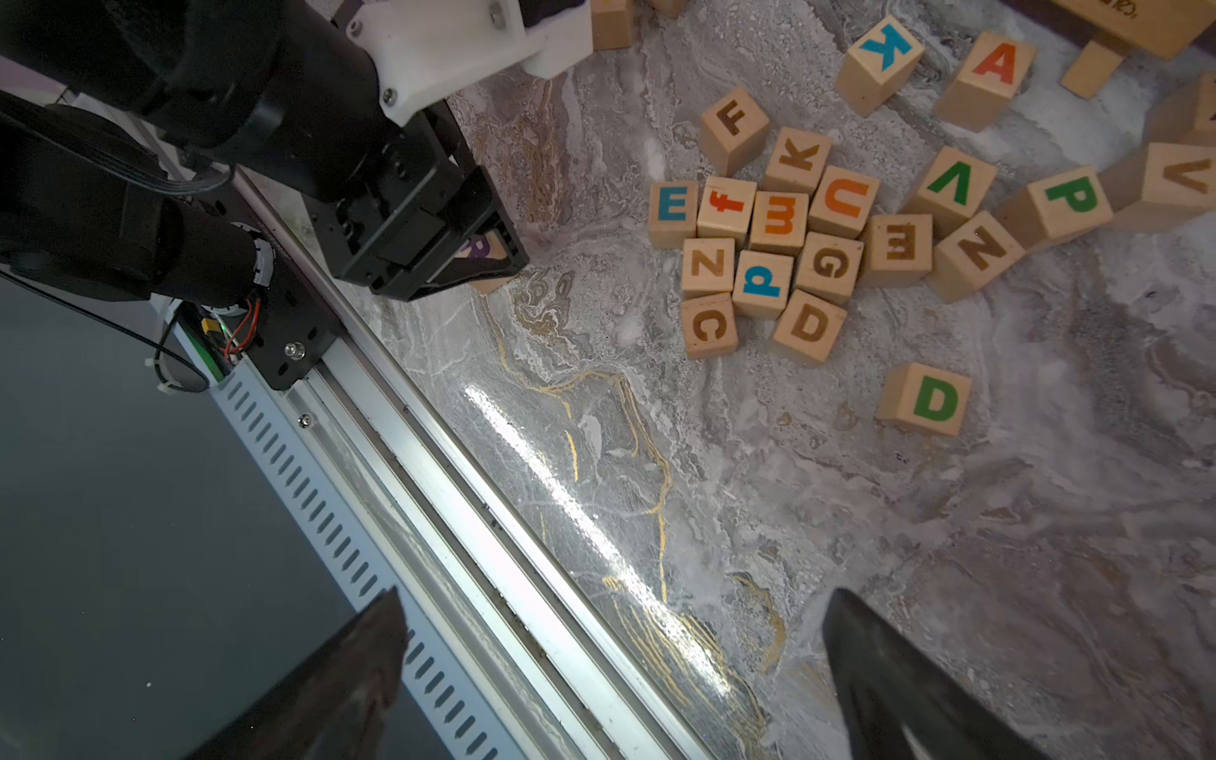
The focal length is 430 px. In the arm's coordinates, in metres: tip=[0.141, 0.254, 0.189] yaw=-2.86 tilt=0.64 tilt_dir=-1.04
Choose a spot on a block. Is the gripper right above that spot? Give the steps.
Block: pixel (880, 59)
Spot straight below the gripper: (662, 506)
Offset right in the picture: about 0.131 m
Offset up in the picture: about 0.239 m
Picture right, in the arm's axes = (cos(yaw), sin(yaw)) = (cos(-2.86), sin(-2.86)) = (-0.961, -0.278)
Picture up, in the arm's axes = (-sin(yaw), cos(yaw)) = (0.278, -0.961)
Move = offset right * picture right + offset up * picture up = 0.131 * (-0.961, -0.278) + 0.239 * (0.278, -0.961) = (-0.059, -0.266) m
New position = tip + move = (0.141, 0.254) + (-0.059, -0.266) = (0.082, -0.012) m
Distance to move = sqrt((-0.059)^2 + (-0.266)^2) = 0.272 m
Lined up (within 0.02 m)? 0.272 >= 0.02, so no
